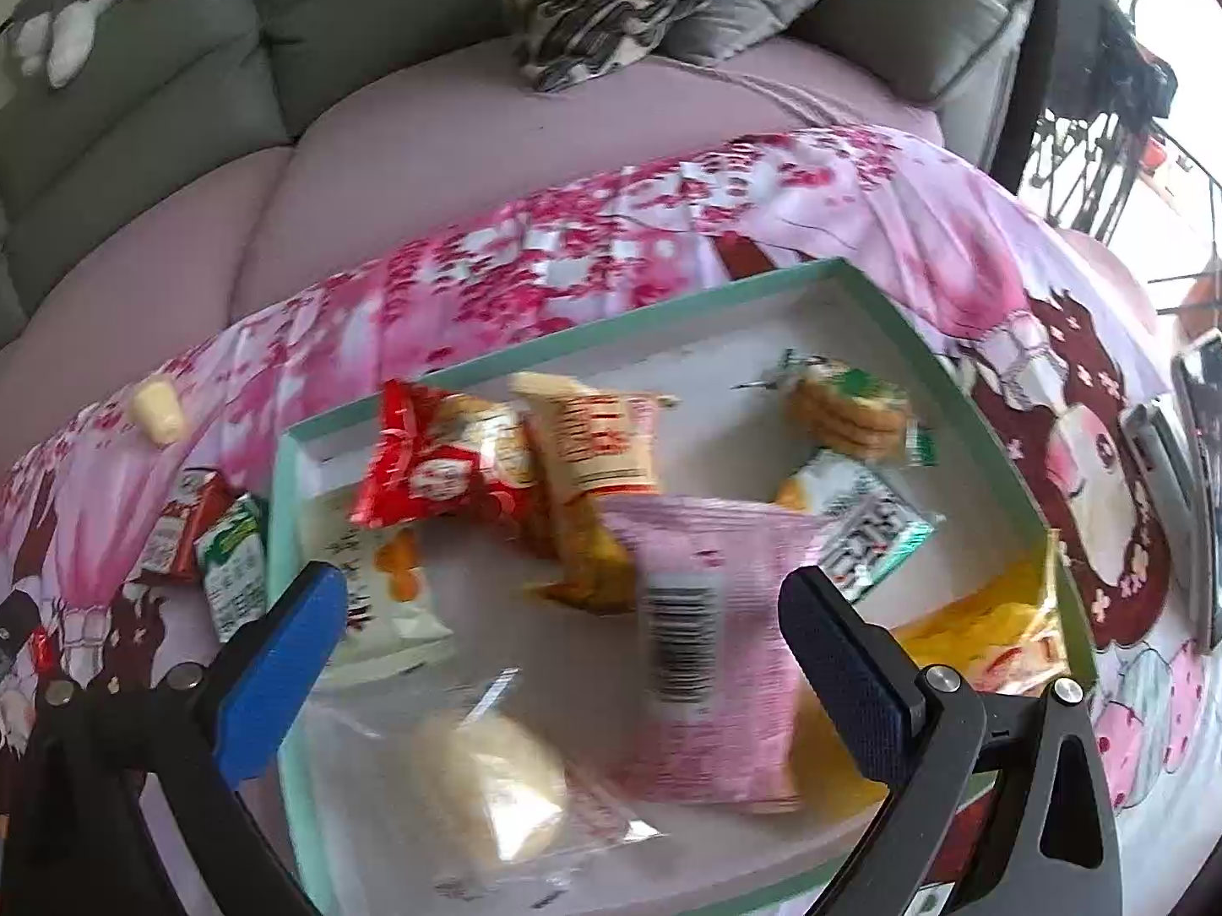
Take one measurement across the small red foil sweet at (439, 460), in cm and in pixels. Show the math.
Actual size ≈ 6.3 cm
Opposite edges: (374, 451), (537, 475)
Size in the image = √((537 − 374)² + (475 − 451)²) = 165 px
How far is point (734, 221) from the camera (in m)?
0.299
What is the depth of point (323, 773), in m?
0.154
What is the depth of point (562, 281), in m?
0.290
